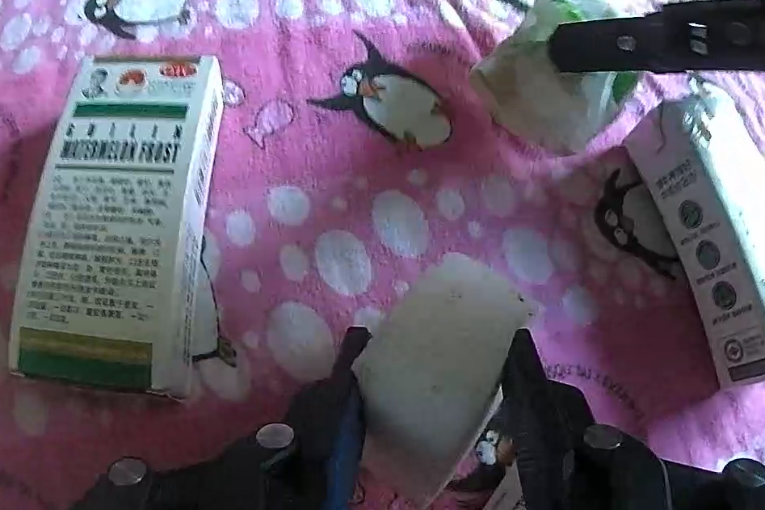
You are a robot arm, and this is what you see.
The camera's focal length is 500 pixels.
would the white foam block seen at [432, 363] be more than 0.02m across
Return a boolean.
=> true
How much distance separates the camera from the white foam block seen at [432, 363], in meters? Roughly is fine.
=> I'd estimate 0.11m.
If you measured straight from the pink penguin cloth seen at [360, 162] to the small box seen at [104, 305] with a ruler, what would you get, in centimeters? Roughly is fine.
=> It comes to 10cm.
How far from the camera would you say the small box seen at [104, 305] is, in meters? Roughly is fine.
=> Approximately 0.11m.
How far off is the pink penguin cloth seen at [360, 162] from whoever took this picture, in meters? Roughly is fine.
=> The pink penguin cloth seen at [360, 162] sits about 0.17m away.
